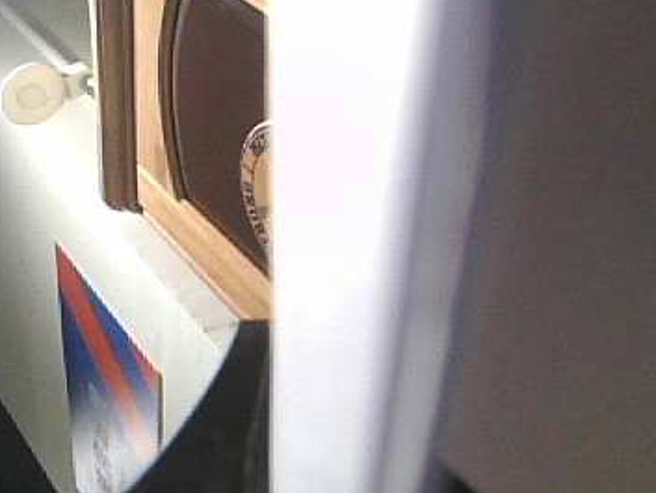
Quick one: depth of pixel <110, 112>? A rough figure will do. 1044 mm
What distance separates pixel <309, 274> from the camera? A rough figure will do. 77 mm
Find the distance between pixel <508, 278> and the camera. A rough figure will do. 325 mm
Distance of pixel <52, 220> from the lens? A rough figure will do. 1430 mm
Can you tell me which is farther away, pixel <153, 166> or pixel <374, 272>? pixel <153, 166>
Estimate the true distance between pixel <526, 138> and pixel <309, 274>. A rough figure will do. 233 mm
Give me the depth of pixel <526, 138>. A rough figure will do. 297 mm
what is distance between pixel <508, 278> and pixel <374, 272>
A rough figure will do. 264 mm
